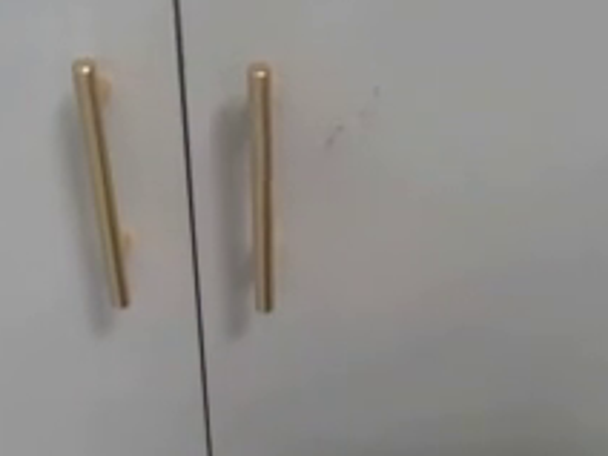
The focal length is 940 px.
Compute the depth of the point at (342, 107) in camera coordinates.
approx. 0.439 meters
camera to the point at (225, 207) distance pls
approx. 0.471 meters
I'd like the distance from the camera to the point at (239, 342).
approx. 0.529 meters
